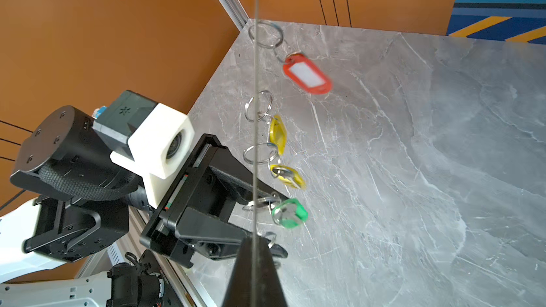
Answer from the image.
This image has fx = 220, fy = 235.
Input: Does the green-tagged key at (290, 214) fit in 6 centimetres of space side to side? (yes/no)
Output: yes
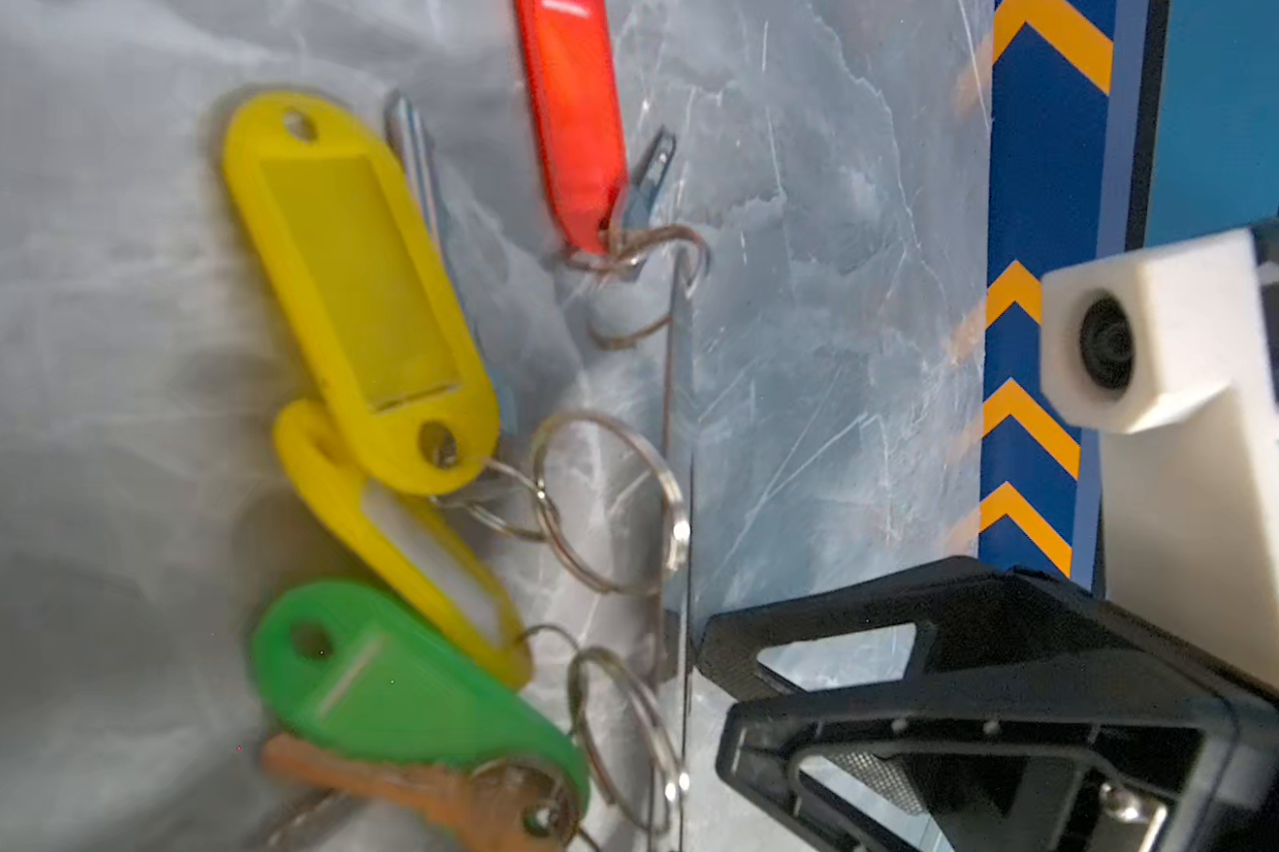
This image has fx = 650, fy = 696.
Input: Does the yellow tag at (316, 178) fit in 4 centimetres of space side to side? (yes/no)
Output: yes
